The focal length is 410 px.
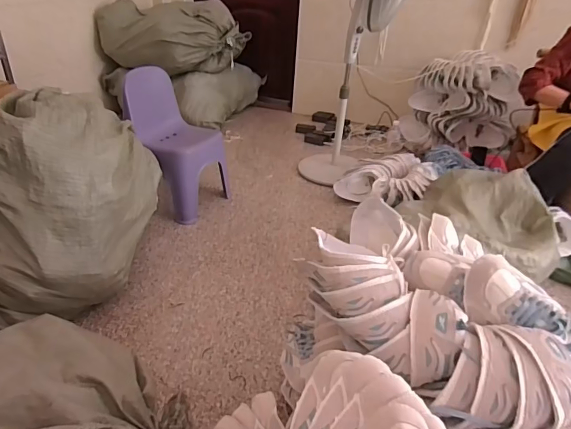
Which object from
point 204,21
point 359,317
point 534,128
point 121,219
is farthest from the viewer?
point 204,21

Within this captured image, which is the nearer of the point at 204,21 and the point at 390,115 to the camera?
the point at 204,21

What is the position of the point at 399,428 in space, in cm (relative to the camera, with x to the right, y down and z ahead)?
(12.8, 24.7, 50.6)

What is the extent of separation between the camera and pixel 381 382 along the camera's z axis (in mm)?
592

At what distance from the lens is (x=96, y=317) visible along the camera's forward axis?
1.18 m

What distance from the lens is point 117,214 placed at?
1140 millimetres

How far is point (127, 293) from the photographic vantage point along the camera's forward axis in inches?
50.41

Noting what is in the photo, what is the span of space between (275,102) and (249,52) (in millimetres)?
387

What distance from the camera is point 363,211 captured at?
1037mm

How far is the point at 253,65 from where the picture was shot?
2.77m

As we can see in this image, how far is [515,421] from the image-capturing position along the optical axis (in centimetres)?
60.7

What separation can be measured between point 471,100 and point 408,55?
0.56m

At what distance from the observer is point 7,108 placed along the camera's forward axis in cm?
103.4

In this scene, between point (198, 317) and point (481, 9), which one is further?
point (481, 9)

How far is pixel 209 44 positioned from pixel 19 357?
6.268ft

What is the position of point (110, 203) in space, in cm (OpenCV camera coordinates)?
(-49.1, -3.1, 110.6)

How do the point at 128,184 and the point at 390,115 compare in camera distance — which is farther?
the point at 390,115

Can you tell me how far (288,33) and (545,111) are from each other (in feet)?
4.87

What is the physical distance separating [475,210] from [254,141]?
4.175ft

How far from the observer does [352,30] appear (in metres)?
1.77

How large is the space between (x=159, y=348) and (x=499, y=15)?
227.7 cm

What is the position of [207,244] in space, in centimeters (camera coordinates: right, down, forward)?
(-29.9, 11.1, 153.6)

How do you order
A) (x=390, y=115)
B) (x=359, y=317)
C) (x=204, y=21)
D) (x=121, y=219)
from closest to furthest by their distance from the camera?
(x=359, y=317) < (x=121, y=219) < (x=204, y=21) < (x=390, y=115)
